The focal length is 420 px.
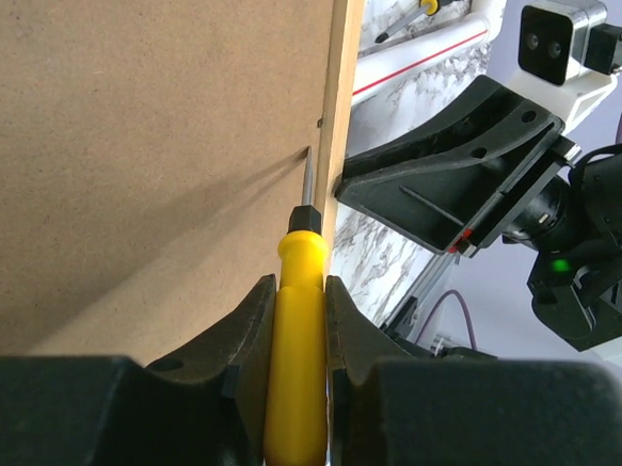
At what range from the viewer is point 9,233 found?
0.348 feet

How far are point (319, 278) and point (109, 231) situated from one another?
6.8 cm

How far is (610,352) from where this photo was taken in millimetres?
315

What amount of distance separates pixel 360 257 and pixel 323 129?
213 millimetres

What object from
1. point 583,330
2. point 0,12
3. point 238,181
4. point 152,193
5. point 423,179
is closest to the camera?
point 0,12

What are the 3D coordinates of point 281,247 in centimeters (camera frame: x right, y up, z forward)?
(-1.1, -0.5, 15.4)

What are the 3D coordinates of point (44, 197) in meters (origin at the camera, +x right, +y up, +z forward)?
(-0.070, 0.009, 0.110)

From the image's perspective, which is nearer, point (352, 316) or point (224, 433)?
point (224, 433)

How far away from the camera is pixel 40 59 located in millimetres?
97

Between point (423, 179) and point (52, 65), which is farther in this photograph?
point (423, 179)

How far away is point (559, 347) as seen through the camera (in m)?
0.767

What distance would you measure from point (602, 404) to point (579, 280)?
31.8cm

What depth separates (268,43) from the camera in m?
0.157

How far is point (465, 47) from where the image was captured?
1.250 feet

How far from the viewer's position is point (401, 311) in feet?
1.965

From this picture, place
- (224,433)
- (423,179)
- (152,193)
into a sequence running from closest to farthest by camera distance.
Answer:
1. (224,433)
2. (152,193)
3. (423,179)

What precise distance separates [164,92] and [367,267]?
328mm

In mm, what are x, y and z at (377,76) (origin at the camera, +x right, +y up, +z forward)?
(42, 99, 261)

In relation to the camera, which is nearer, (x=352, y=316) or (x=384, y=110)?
(x=352, y=316)

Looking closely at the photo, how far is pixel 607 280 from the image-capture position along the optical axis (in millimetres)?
286

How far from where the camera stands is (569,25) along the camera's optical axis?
22.2cm

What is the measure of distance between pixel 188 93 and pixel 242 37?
0.097 feet

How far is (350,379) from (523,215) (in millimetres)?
275
